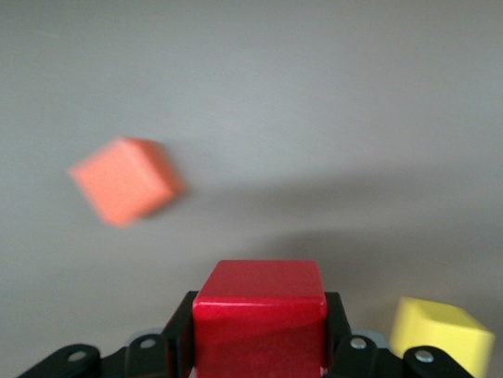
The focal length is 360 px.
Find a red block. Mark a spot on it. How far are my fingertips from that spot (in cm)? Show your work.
Where the fingertips would meet: at (262, 311), depth ≈ 16.4 cm
Red block: at (260, 310), depth ≈ 12.9 cm
Forward = object depth - fingertip depth = 12.9 - 16.4 = -3.5 cm
Right of the fingertips ≈ 0.1 cm
Down from the fingertips ≈ -1.3 cm
Straight-line distance = √(forward² + right² + down²) = √((-3.5)² + 0.1² + (-1.3)²) = 3.7 cm
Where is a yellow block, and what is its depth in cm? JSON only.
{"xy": [425, 323], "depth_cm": 28.8}
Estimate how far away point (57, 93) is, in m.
0.303
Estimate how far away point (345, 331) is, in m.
0.125
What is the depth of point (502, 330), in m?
0.332
